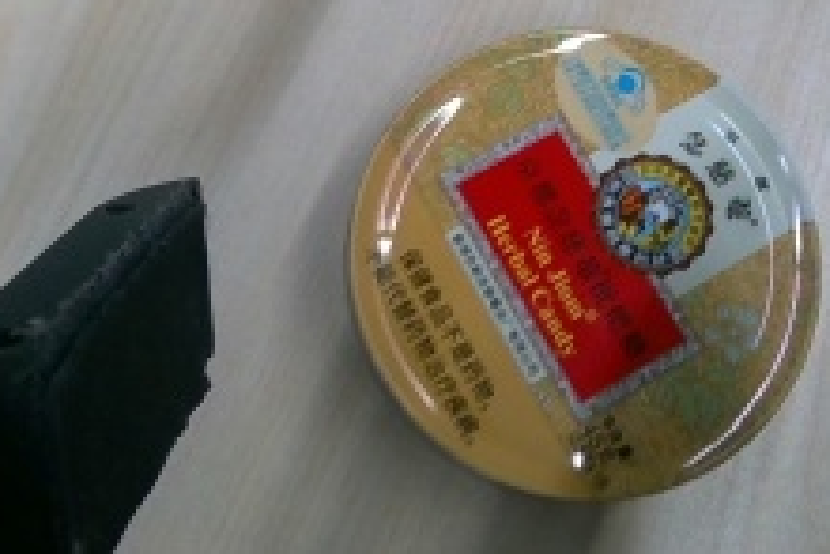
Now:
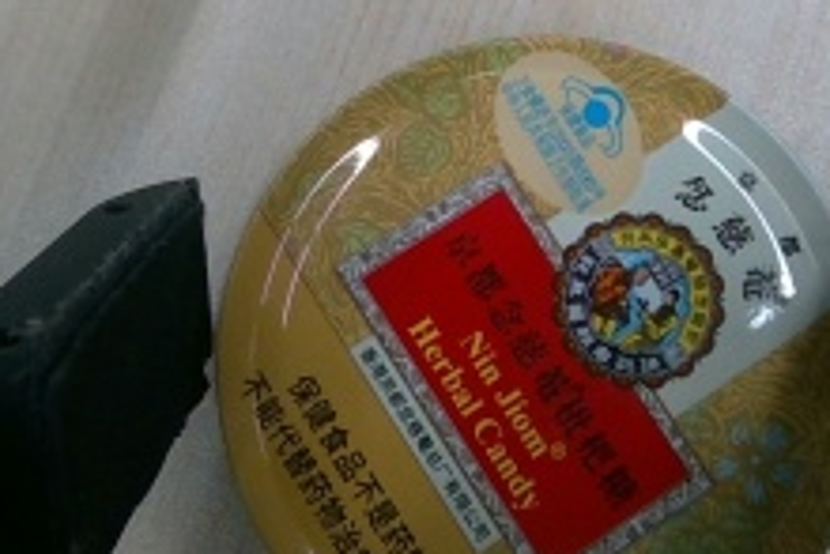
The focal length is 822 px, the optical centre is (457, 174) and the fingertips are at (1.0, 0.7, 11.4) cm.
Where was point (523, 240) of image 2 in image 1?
[571, 166]
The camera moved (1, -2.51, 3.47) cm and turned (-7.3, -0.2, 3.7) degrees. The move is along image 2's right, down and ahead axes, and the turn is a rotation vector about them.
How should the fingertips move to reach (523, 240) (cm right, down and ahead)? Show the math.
Match in image 1: (571, 166)
Lens distortion: small
With the camera's turn undone = (571, 166) rotated by (7.3, 0.2, -3.7) degrees = (571, 53)
Disparity in y = 53 - 240 = -187 px
Pixels from centre = 53 - 174 = -121 px
Depth = (focal length · move down - pixels from centre · move ahead) / disparity = (822 · (-2.51) - (-121) · 3.47) / (-187) = (-2063.22 - (-419.87)) / (-187) = -1643.35 / (-187) = 8.8 cm
Right of the camera = (x - centre x) · depth / focal length = (523 - 457) · 8.8 / 822 = 0.7 cm
Down from the camera = (y - centre y) · depth / focal length = (240 - 174) · 8.8 / 822 = 0.7 cm
From the fingertips = (right, down, depth) - fingertips = (0.7, 0.7, 8.8) - (1.0, 0.7, 11.4) = (-0.3, 0.0, -2.6) cm
Between the fingers? yes
